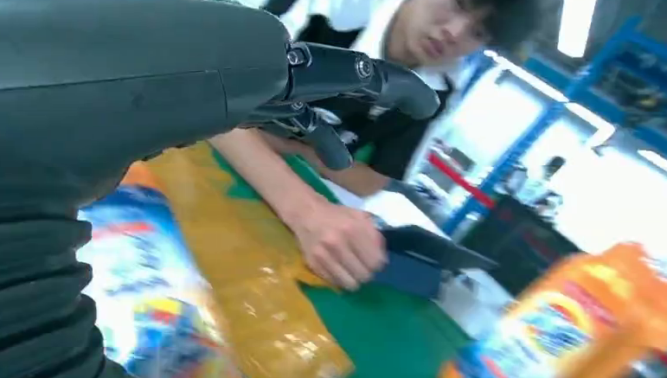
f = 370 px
> Depth to the spot at pixel [635, 353], please. (in cm)
approx. 33.5 cm
> Give me the range from the camera to the spot at pixel [350, 270]. (in cm)
approx. 42.5 cm
> If I'm looking through this camera, how far away is the spot at pixel [327, 241] in cm?
approx. 41.7 cm
> Tell me the distance between the camera and the spot at pixel [269, 199]. (in cm)
approx. 48.2 cm
> I'd like to know which is nearer the camera: the spot at pixel [552, 207] or the spot at pixel [253, 187].
the spot at pixel [253, 187]
> What's the distance from my viewpoint to the spot at pixel [326, 264] in cm?
approx. 41.9 cm
> What's the as-the-crow-flies distance from the spot at pixel [253, 187] to the spot at pixel [327, 241] in cm?
approx. 14.3 cm
